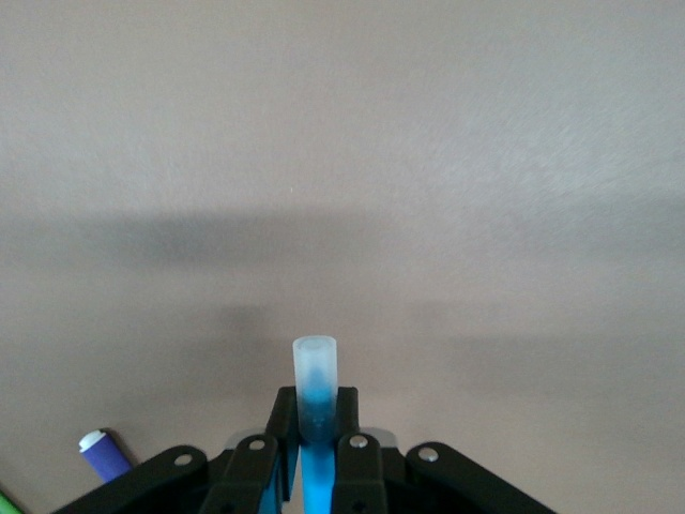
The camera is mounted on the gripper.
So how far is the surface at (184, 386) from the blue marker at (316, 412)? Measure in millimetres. roughly 143 mm
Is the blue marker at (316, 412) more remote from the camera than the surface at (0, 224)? no
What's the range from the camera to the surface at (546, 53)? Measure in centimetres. It's about 21.3 cm away.
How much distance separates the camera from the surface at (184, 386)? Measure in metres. About 0.252 m from the camera.
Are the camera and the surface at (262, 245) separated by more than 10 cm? yes
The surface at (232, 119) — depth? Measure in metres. I'd say 0.228 m.
